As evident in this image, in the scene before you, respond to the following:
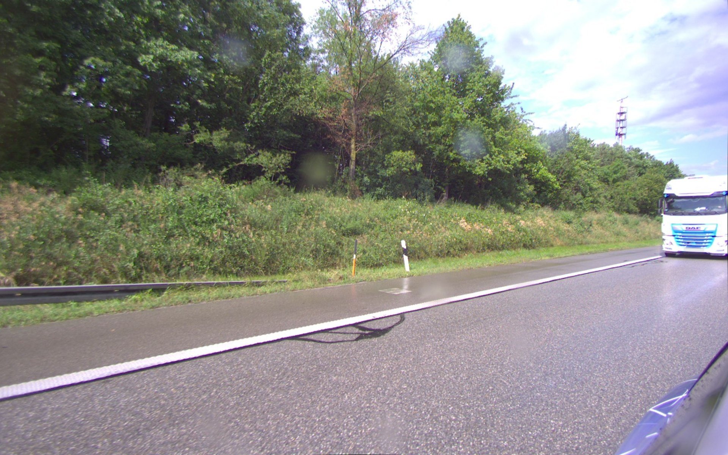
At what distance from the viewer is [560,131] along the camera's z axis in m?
44.1

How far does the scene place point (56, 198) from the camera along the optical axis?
9812 mm

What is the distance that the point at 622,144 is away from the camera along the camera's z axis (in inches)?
2826

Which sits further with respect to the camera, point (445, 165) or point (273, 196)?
point (445, 165)

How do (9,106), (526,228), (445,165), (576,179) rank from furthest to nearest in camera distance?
(576,179)
(445,165)
(526,228)
(9,106)

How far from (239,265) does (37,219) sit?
485 centimetres

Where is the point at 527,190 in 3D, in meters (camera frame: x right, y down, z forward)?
(13.51, -2.47, 30.15)

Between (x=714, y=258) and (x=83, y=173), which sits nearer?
(x=83, y=173)

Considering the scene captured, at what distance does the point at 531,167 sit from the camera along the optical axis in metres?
34.2

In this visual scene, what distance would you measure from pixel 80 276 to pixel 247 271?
13.1ft

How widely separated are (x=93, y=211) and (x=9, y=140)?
6.77 m

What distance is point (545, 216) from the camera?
27.7 meters

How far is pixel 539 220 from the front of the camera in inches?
1017

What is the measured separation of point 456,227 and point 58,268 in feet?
53.1

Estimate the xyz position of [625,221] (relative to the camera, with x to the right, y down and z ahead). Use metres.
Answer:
(29.88, -0.19, 42.30)

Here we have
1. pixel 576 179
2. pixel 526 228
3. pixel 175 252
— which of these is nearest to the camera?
pixel 175 252

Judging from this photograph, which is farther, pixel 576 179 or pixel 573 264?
pixel 576 179

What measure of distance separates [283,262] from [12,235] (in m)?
6.44

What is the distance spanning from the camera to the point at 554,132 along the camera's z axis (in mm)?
44673

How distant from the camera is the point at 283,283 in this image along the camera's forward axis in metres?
8.84

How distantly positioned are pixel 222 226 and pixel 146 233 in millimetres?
2046

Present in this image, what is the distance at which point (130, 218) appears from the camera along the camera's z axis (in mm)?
10501

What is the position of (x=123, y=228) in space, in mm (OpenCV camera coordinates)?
(-6231, 145, 9937)
